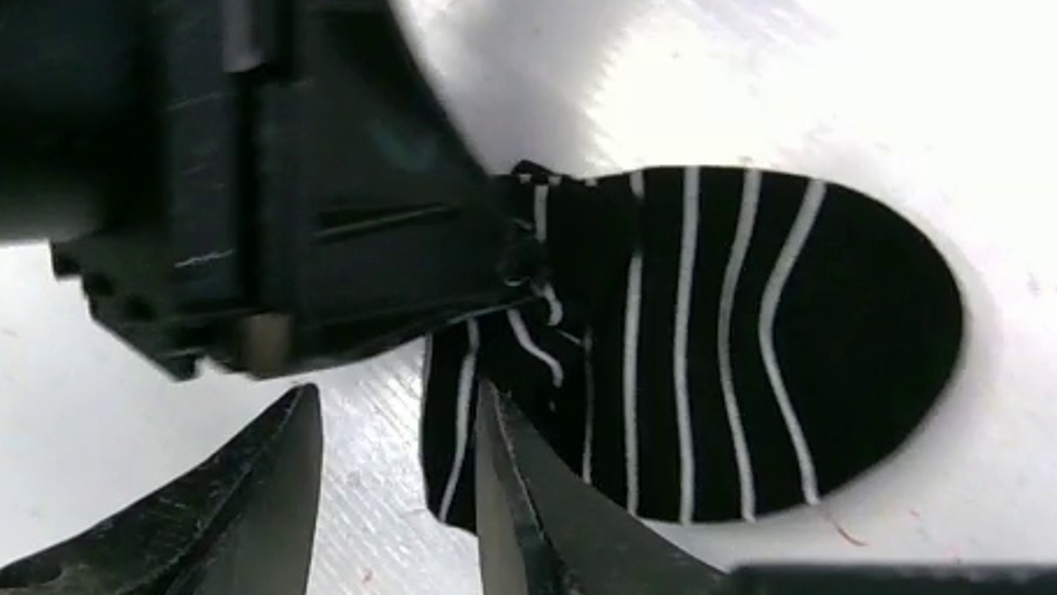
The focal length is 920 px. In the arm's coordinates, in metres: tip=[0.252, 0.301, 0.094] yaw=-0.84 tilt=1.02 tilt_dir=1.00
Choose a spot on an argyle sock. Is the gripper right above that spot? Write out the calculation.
Argyle sock: pixel (737, 340)
Where the gripper would land: (544, 403)
Gap right in the picture ≈ 0.047 m
Gap up in the picture ≈ 0.015 m
Picture right, in the arm's axes = (cos(yaw), sin(yaw)) = (cos(-0.84), sin(-0.84)) = (0.667, -0.745)
Picture up, in the arm's axes = (-sin(yaw), cos(yaw)) = (0.745, 0.667)
Move = gap right · picture right + gap up · picture up = 0.047 · (0.667, -0.745) + 0.015 · (0.745, 0.667) = (0.043, -0.025) m
Target = tip + move = (0.252, 0.301) + (0.043, -0.025) = (0.295, 0.276) m
Distance to move = √(0.043² + (-0.025)²) = 0.050 m
Lined up (within 0.02 m)? 0.050 ≥ 0.02, so no
